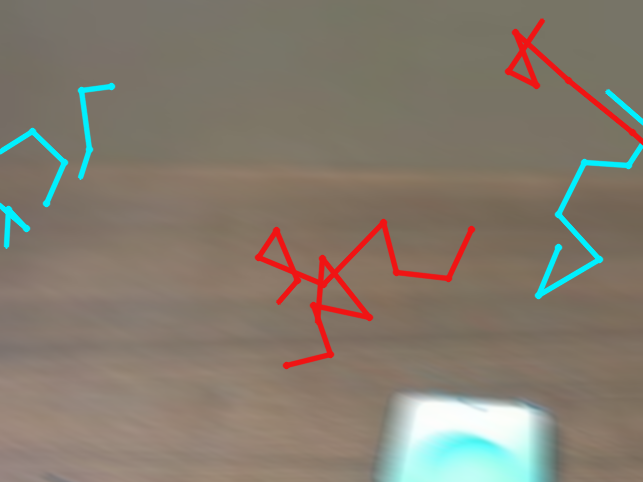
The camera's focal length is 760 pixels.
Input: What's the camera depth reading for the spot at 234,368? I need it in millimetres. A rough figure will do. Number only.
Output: 400
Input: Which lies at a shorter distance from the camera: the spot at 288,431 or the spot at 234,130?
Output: spot at 288,431
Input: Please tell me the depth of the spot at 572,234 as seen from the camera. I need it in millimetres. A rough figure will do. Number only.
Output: 513
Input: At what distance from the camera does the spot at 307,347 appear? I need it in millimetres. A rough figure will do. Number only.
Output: 412
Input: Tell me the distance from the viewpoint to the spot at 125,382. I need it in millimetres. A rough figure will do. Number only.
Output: 396
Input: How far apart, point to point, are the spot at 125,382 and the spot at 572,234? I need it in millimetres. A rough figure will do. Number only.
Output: 305
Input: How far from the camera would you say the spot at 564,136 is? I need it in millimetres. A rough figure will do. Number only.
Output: 592
